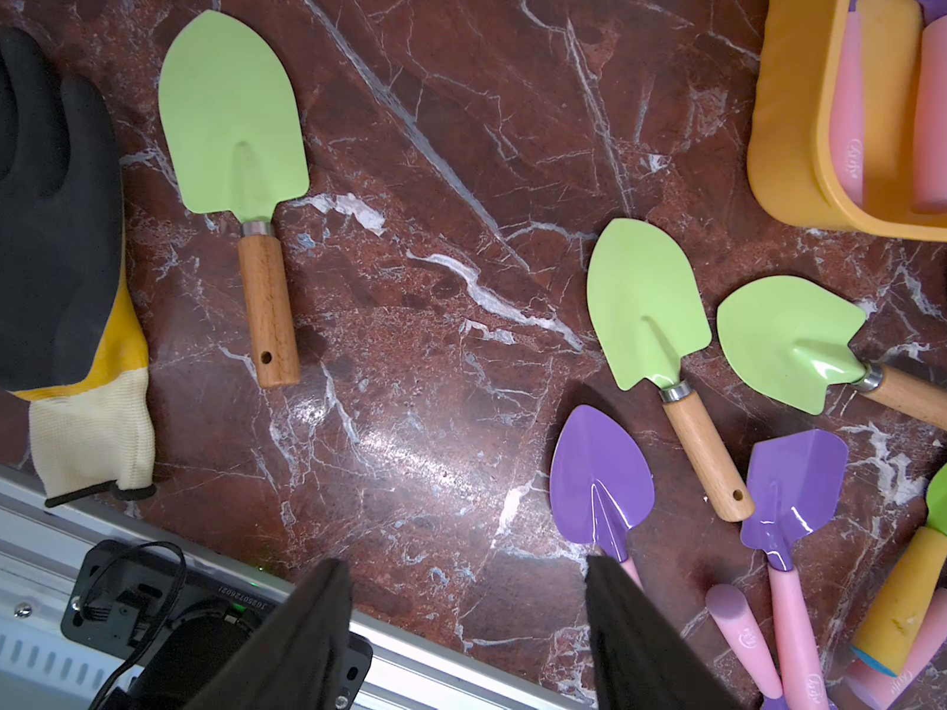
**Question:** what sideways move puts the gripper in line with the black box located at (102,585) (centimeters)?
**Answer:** 23.3 cm to the left.

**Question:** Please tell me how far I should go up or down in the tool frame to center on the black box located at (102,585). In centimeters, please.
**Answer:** 15.2 cm down.

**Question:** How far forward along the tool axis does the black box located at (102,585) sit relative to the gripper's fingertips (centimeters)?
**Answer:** 10.2 cm.

